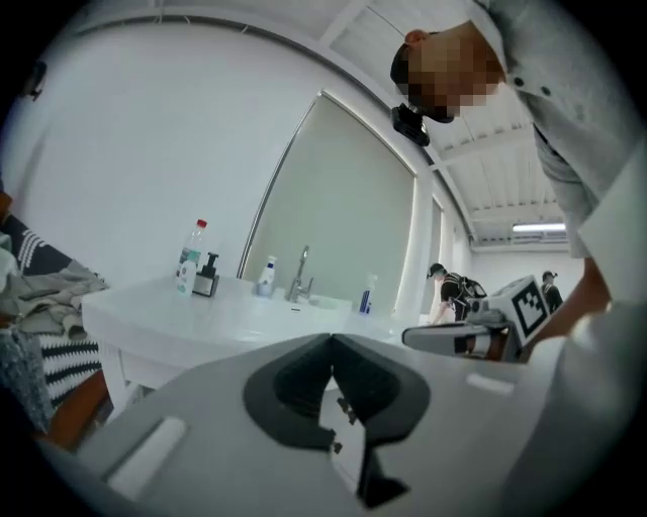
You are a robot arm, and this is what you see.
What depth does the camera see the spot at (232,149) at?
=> 570 mm
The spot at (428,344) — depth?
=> 145 mm
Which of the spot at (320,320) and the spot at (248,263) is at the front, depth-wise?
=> the spot at (320,320)
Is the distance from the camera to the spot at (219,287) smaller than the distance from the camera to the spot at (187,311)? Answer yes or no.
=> no
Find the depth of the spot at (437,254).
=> 2135 mm
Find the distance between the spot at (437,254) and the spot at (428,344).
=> 2604 mm
